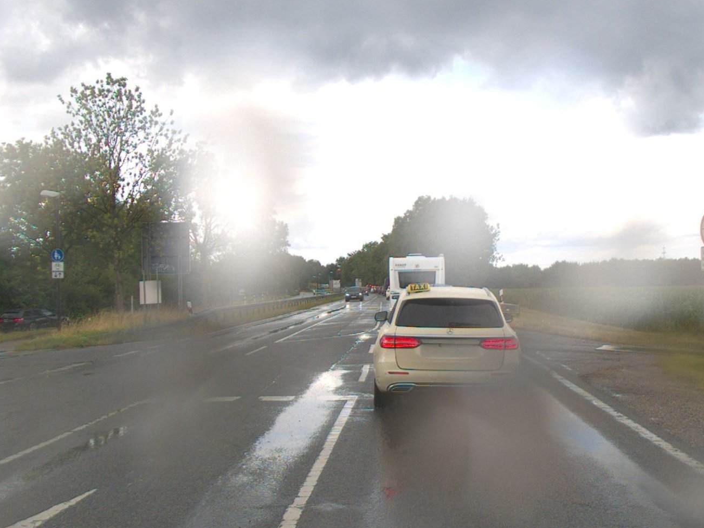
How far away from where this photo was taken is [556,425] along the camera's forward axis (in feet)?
31.6

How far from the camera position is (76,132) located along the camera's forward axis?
1719 inches

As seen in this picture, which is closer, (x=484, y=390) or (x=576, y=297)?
(x=484, y=390)

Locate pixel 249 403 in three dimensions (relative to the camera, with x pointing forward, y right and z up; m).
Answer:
(11.82, -1.37, -1.78)

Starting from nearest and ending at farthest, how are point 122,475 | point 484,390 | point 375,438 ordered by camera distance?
point 122,475, point 375,438, point 484,390

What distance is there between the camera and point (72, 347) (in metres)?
27.0

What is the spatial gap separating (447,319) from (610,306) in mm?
37144

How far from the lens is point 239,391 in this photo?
13.2m

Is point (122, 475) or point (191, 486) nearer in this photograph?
point (191, 486)

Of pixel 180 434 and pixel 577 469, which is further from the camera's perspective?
pixel 180 434

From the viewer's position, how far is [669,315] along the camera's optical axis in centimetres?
3493

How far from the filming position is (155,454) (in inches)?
333

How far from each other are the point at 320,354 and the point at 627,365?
669cm

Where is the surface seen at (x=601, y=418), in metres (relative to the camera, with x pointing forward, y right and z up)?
(10.11, 2.94, -1.74)

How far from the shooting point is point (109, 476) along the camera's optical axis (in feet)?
24.6

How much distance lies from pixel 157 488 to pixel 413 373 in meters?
3.87

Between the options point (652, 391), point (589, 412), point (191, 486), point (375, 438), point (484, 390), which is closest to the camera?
point (191, 486)

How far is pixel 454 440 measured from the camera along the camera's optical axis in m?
8.78

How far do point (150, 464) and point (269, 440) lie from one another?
1.41 m

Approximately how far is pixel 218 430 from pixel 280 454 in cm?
175

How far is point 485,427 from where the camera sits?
9.58 m

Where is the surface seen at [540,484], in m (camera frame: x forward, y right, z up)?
(6.87, 1.50, -1.68)

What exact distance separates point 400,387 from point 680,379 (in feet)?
23.9
